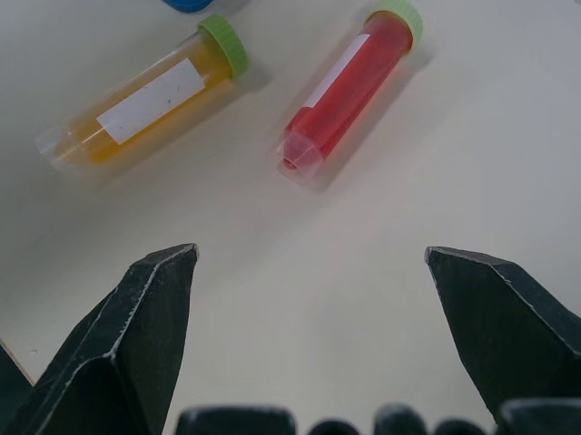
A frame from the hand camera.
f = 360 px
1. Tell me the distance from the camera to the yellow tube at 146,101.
I'd say 19.0 cm.
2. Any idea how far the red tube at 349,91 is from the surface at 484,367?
Straight line: 16.7 cm.
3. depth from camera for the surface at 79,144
Around 18.5 cm.
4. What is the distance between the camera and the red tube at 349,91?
That's 20.5 cm.
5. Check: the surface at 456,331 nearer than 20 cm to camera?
Yep
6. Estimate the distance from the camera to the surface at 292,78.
Around 22.2 cm.
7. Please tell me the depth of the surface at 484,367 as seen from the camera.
It's 7.6 cm away.
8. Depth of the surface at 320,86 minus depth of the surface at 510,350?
The surface at 320,86 is 13.8 cm farther back.
